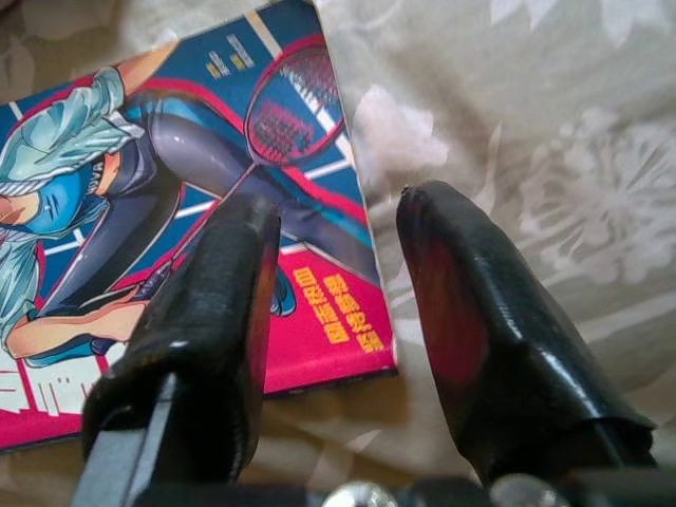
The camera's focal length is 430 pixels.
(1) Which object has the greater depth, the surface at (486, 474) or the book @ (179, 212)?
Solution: The more distant is the book @ (179, 212).
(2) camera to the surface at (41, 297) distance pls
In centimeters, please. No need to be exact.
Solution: It's 16 centimeters away.
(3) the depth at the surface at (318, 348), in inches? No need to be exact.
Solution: Somewhere near 5 inches.
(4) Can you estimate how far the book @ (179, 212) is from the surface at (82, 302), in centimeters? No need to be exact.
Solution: Estimated: 5 centimeters.
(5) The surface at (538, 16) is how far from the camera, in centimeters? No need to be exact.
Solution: Roughly 16 centimeters from the viewpoint.
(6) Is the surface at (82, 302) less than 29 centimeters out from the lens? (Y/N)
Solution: Y
